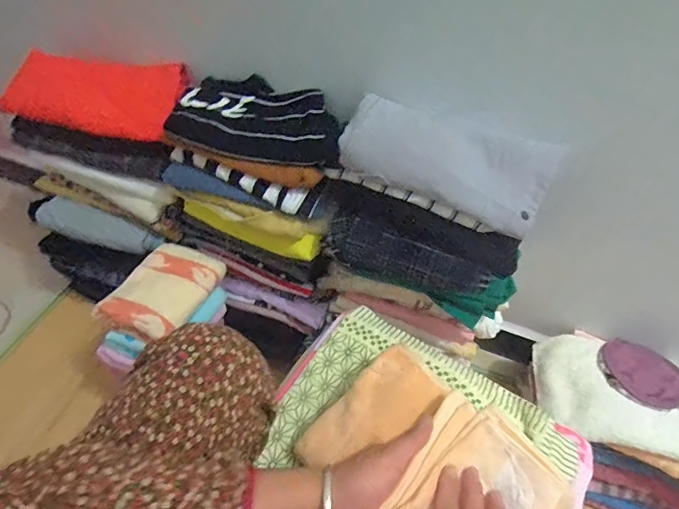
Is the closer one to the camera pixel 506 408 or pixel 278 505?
pixel 278 505

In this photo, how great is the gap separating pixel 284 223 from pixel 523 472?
0.43 metres

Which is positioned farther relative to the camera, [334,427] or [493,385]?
[493,385]

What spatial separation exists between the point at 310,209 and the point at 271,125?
13.4 centimetres

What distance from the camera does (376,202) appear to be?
0.59 m

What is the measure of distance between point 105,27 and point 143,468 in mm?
551

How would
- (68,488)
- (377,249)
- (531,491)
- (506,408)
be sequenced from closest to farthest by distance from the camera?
1. (68,488)
2. (531,491)
3. (506,408)
4. (377,249)

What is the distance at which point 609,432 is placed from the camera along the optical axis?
69.0 cm

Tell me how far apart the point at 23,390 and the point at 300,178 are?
2.318ft

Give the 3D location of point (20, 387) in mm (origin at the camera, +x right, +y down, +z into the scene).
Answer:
(-618, 258, 832)

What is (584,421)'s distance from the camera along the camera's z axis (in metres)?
0.71

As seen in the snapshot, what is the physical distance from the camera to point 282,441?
498 millimetres

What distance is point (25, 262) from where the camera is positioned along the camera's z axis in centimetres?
97.7

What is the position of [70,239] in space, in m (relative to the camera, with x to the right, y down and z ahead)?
(-0.484, -0.027, 0.773)

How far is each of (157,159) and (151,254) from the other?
16.2 cm

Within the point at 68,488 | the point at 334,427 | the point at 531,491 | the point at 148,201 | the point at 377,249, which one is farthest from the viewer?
the point at 148,201

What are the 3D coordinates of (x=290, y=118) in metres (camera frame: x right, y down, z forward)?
(-0.070, -0.194, 0.613)

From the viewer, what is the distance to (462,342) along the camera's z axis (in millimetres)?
739

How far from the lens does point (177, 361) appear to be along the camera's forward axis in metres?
0.38

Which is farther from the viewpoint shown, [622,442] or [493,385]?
[622,442]

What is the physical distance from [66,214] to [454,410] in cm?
71.1

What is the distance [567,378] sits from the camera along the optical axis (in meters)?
0.75

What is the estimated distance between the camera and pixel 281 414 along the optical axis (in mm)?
519
